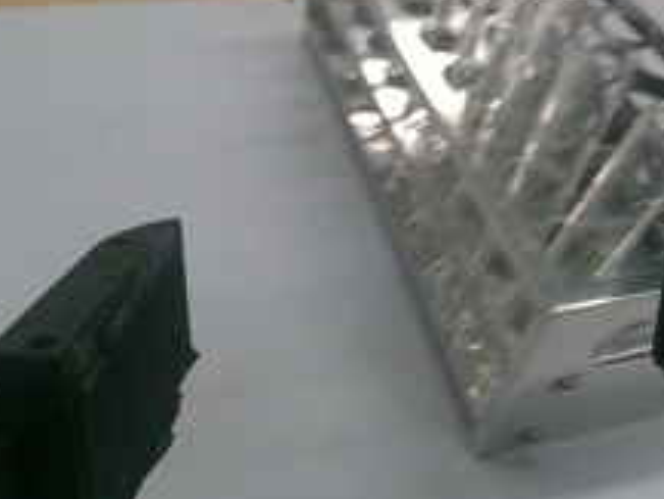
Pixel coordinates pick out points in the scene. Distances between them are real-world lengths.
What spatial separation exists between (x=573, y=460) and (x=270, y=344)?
0.10 meters

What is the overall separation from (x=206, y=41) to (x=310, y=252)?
0.15 meters

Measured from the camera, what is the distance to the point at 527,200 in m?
0.17

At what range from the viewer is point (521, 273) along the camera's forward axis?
0.507 feet

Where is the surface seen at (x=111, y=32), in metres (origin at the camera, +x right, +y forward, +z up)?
(-0.111, 0.341, 0.110)

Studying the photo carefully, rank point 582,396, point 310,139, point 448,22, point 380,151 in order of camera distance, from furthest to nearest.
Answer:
point 310,139
point 380,151
point 448,22
point 582,396

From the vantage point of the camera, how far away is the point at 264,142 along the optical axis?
0.950 feet

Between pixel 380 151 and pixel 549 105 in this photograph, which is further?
pixel 380 151

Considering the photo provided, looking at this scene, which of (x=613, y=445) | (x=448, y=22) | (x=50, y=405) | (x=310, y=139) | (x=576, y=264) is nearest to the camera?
(x=50, y=405)

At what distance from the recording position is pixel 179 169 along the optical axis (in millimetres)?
275

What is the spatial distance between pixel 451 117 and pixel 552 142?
0.095 ft

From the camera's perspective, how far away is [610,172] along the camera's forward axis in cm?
17.6

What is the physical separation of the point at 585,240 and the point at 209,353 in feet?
0.40

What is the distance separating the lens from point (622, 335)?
0.16 metres

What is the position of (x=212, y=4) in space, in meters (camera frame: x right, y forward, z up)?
(-0.065, 0.366, 0.134)

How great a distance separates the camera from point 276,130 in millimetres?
296

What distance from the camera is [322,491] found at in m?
0.19

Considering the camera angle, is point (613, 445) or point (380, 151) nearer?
point (613, 445)

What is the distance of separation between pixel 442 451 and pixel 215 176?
0.14 metres

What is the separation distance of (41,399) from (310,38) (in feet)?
0.98

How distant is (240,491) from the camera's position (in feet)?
0.61

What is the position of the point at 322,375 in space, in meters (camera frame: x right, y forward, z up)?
(-0.003, 0.214, -0.040)

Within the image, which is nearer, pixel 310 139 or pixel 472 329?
pixel 472 329
